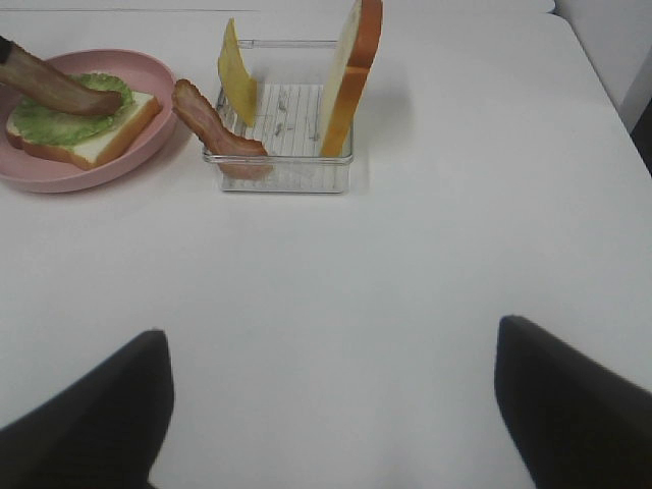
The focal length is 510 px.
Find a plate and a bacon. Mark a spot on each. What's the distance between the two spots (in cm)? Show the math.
Plate: pixel (31, 173), depth: about 49.3 cm
Bacon: pixel (31, 75), depth: about 46.1 cm
Difference in the image plane: about 8.7 cm
Depth difference = 49.3 - 46.1 = 3.2 cm
Straight-line distance = sqrt(difference in the image plane^2 + depth difference^2) = sqrt(8.7^2 + 3.2^2) = 9.3 cm
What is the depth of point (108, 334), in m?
0.387
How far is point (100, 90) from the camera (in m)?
0.509
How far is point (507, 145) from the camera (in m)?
0.512
